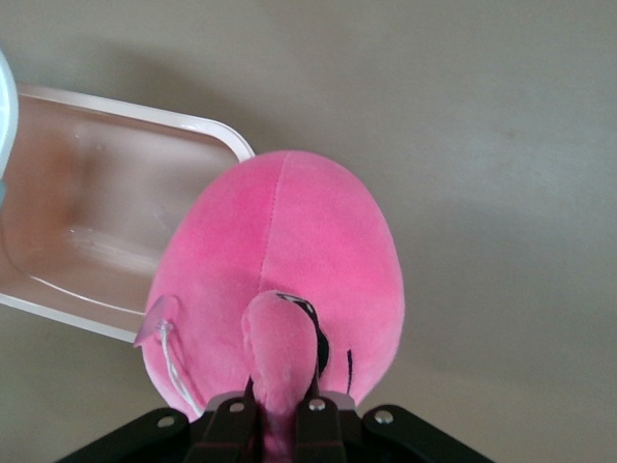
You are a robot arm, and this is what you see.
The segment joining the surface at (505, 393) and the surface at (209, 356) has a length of 46.4 cm.
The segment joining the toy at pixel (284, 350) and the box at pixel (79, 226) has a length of 52.5 cm.
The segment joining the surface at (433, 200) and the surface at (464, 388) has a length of 24.5 cm.
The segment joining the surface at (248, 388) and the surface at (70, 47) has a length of 57.4 cm.
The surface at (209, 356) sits 16.9 cm from the camera.
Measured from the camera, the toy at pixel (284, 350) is 13.2 cm away.
